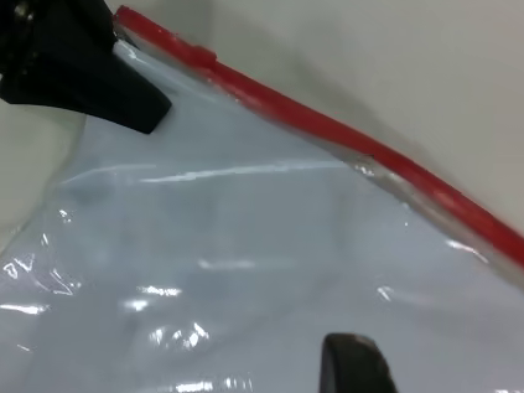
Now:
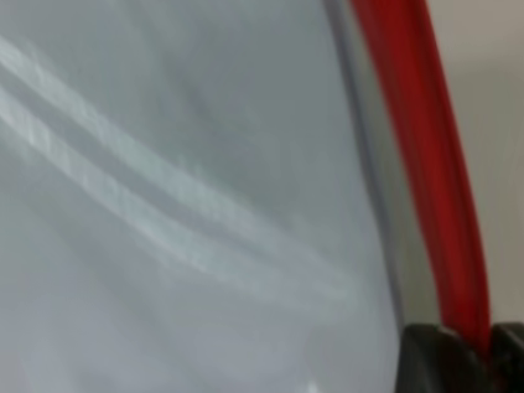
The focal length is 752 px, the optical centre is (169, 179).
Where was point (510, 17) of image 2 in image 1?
[418, 123]
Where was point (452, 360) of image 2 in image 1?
on the gripper
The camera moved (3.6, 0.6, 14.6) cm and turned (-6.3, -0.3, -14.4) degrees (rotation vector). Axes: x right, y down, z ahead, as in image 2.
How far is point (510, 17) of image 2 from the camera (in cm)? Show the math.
Same point in image 1: (418, 123)
Lens distortion: small
Without the rotation = (418, 123) rotated by (6.3, 0.3, 14.4) degrees = (441, 105)
Parallax in y = 105 − 17 = 88 px
Pixels from centre = 105 − 179 = -74 px
Depth = (focal length × move down − pixels from centre × move ahead) / parallax = (752 × 0.6 − (-74) × 14.6) / 88 = (451.2 − (-1080.4)) / 88 = 1531.6 / 88 = 17.4 cm
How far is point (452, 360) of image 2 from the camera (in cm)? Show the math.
Same point in image 1: it moves with the camera, so can't triangulate
Depth by eye ≈ 11.2 cm
